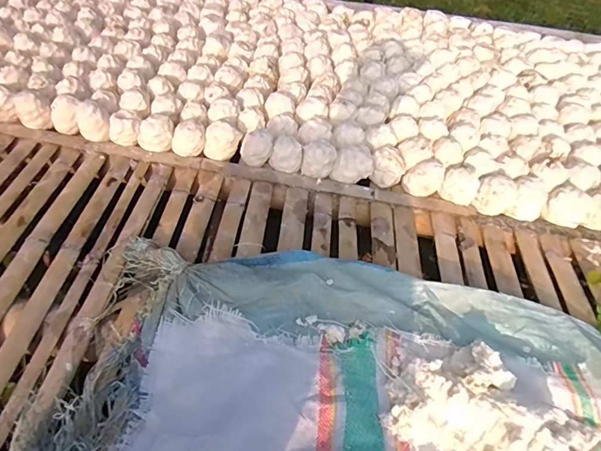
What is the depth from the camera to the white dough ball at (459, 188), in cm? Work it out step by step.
Edges: (470, 167), (456, 204)
Physical size parallel to the image plane: about 9.7 cm
Size in the image = sqrt((470 - 456)^2 + (204 - 167)^2) = 40 px
Focal length: about 420 px
Distance = focal length * physical size / size in the image = 420 * 9.7 / 40 = 101.8 cm
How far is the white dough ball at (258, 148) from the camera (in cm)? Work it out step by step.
Edges: (256, 129), (256, 167)
Physical size parallel to the image plane: about 9.5 cm
Size in the image = 167 - 129 = 38 px
Distance = focal length * physical size / size in the image = 420 * 9.5 / 38 = 105.0 cm
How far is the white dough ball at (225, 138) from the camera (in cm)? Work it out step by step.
Edges: (222, 120), (222, 161)
Physical size parallel to the image plane: about 10.3 cm
Size in the image = 161 - 120 = 41 px
Distance = focal length * physical size / size in the image = 420 * 10.3 / 41 = 105.5 cm
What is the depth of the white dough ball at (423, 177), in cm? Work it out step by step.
Edges: (402, 177), (443, 177)
Physical size parallel to the image plane: about 10.2 cm
Size in the image = 443 - 402 = 41 px
Distance = focal length * physical size / size in the image = 420 * 10.2 / 41 = 104.5 cm
